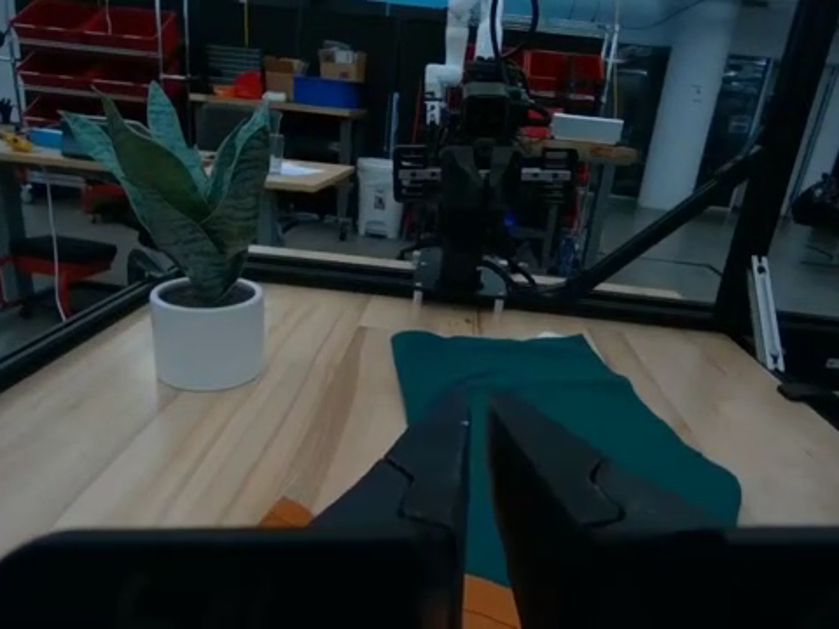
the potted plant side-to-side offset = Left by 18.5 centimeters
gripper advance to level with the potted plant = 33.3 centimeters
